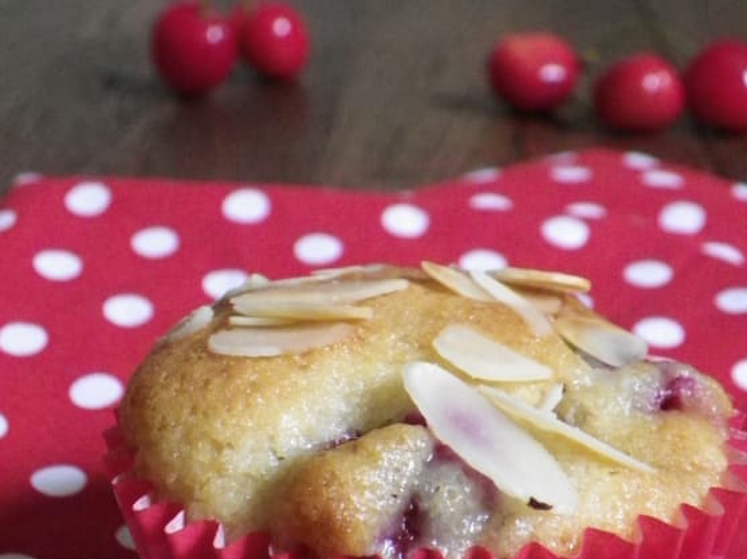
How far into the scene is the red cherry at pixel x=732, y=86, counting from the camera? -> 14.8 in.
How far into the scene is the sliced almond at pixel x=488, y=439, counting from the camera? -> 7.1 in.
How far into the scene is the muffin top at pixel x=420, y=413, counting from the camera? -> 7.3 in.
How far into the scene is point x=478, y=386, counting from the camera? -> 7.4 in.
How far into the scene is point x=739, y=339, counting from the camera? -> 10.0 in.
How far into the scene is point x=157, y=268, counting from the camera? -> 10.4 in.
